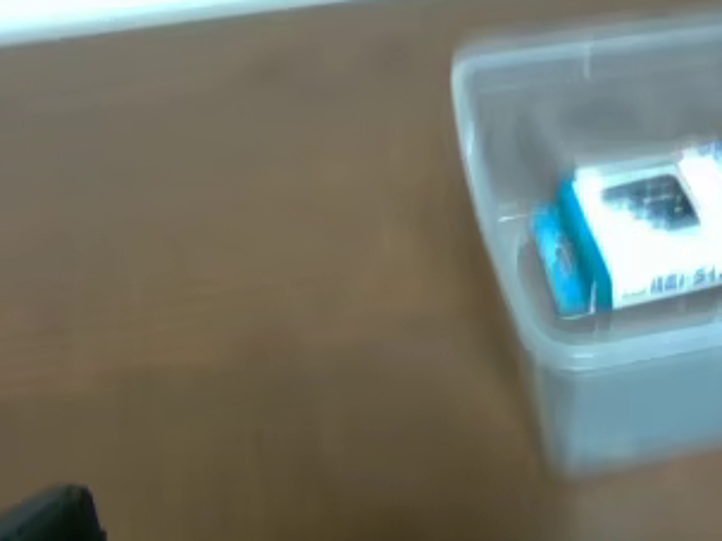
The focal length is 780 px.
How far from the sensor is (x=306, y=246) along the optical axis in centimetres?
43.8

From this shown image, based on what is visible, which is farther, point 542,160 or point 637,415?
point 542,160

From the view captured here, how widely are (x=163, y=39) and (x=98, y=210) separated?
19.9 centimetres

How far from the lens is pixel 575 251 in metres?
0.38

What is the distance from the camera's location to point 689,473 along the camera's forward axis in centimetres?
30.4

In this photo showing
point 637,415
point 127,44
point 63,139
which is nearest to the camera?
point 637,415

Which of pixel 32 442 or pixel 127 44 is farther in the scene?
pixel 127 44

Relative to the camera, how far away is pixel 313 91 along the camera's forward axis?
0.55 m

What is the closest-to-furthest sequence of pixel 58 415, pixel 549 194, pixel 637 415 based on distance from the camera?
pixel 637 415 → pixel 58 415 → pixel 549 194

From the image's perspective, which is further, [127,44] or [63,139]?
[127,44]

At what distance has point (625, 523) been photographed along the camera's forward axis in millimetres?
296

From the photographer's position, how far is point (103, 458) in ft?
1.20

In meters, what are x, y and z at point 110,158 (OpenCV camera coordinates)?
(-0.152, -0.071, 0.523)

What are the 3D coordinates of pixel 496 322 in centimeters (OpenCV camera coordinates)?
(6.8, 2.6, 37.8)

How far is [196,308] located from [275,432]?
92mm

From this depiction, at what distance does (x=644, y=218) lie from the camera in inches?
14.35

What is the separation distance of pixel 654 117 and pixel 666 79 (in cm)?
2.5

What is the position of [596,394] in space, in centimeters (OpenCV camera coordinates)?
(8.0, 4.2, 25.5)

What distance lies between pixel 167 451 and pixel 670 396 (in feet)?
0.71

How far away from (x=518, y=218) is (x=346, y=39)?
0.788 feet

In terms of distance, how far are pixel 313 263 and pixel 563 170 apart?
0.476 ft

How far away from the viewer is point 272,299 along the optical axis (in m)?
0.41

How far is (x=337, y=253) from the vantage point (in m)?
0.43
